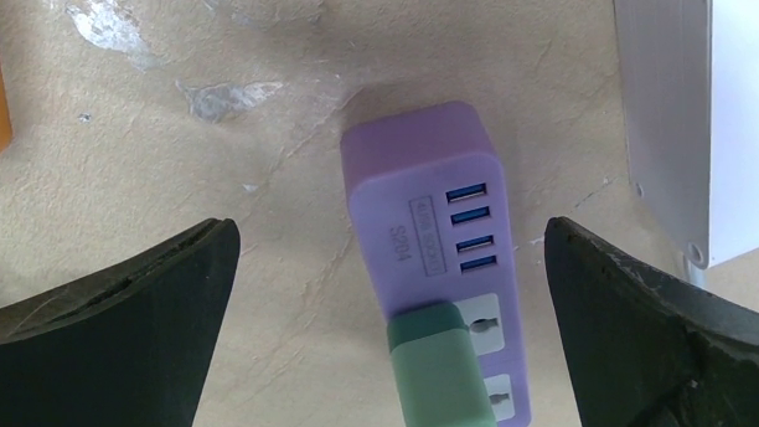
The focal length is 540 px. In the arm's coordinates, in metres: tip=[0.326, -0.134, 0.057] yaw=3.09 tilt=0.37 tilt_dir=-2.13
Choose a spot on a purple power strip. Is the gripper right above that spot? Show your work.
Purple power strip: pixel (422, 164)
Where the gripper would land: (382, 200)
Error right in the image ≈ 0.012 m
Error up in the image ≈ 0.011 m
Image right, in the arm's axes = (cos(yaw), sin(yaw)) = (cos(3.09), sin(3.09)) = (-0.999, 0.052)
Image up, in the arm's axes = (-sin(yaw), cos(yaw)) = (-0.052, -0.999)
Move = error right · image right + error up · image up = 0.012 · (-0.999, 0.052) + 0.011 · (-0.052, -0.999) = (-0.013, -0.010) m
Target = tip + move = (0.326, -0.134) + (-0.013, -0.010) = (0.313, -0.144) m
Distance to move = √((-0.013)² + (-0.010)²) = 0.016 m
Lined up (within 0.02 m)? 0.016 < 0.02, so yes
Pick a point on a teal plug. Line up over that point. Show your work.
Teal plug: pixel (443, 397)
Where the gripper would land: (382, 200)
Error right in the image ≈ 0.013 m
Error up in the image ≈ -0.050 m
Image right, in the arm's axes = (cos(yaw), sin(yaw)) = (cos(3.09), sin(3.09)) = (-0.999, 0.052)
Image up, in the arm's axes = (-sin(yaw), cos(yaw)) = (-0.052, -0.999)
Move = error right · image right + error up · image up = 0.013 · (-0.999, 0.052) + (-0.050) · (-0.052, -0.999) = (-0.010, 0.051) m
Target = tip + move = (0.326, -0.134) + (-0.010, 0.051) = (0.316, -0.083) m
Distance to move = √((-0.010)² + 0.051²) = 0.052 m
Lined up to begin with (within 0.02 m)? 0.052 ≥ 0.02, so no
